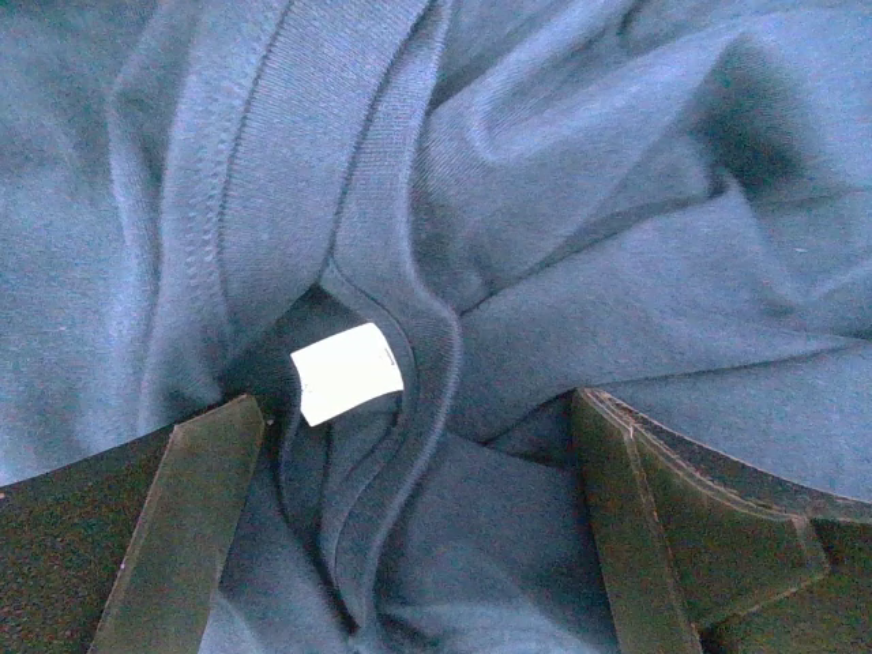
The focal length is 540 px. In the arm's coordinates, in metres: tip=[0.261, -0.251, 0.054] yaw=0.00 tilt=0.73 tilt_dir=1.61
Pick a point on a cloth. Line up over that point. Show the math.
Cloth: at (567, 194)
Spot straight below the gripper: (415, 400)
Gap right in the picture ≈ 0.038 m
Gap up in the picture ≈ 0.054 m
Picture right, in the arm's axes = (cos(yaw), sin(yaw)) = (cos(0.00), sin(0.00)) = (1.000, 0.000)
Picture up, in the arm's axes = (-sin(yaw), cos(yaw)) = (0.000, 1.000)
Move = gap right × picture right + gap up × picture up = 0.038 × (1.000, 0.000) + 0.054 × (0.000, 1.000) = (0.038, 0.054) m
Target = tip + move = (0.261, -0.251) + (0.038, 0.054) = (0.299, -0.197) m
Length of the move = √(0.038² + 0.054²) = 0.066 m
Lined up already (within 0.02 m)? 0.066 ≥ 0.02, so no
